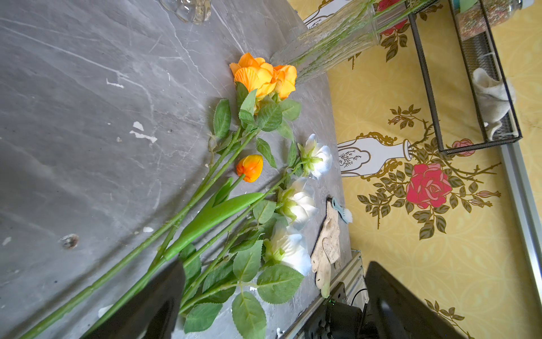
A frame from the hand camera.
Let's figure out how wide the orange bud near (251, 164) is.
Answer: 3.7 cm
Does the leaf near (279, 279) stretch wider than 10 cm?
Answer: no
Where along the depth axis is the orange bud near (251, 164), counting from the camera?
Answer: 26.8 cm
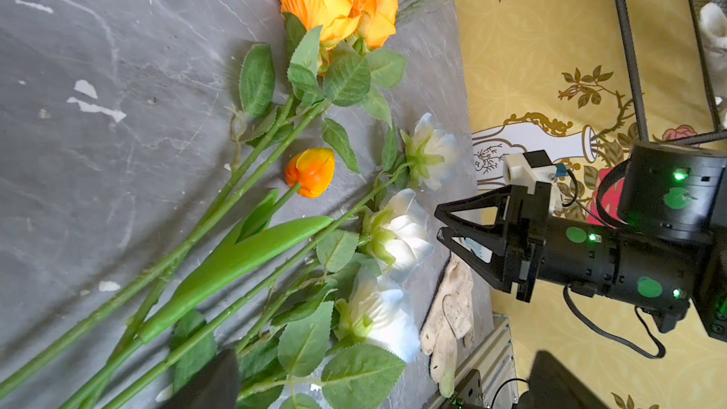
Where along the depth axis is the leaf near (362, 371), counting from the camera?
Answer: 23.1 cm
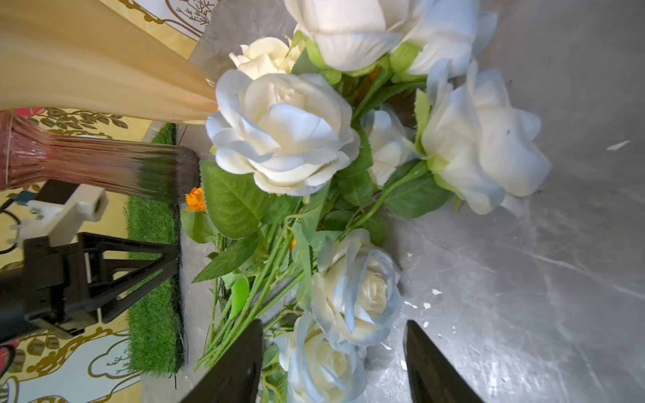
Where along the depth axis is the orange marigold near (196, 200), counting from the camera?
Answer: 30.2 cm
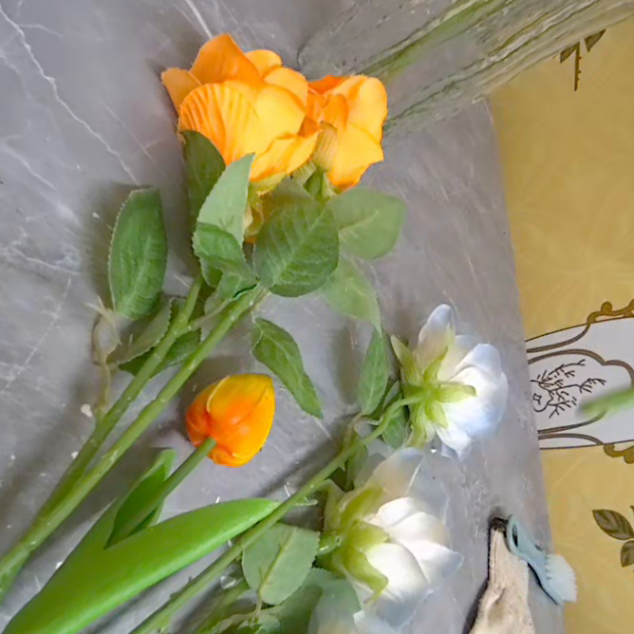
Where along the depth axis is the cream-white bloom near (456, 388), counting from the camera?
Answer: 41.5 cm
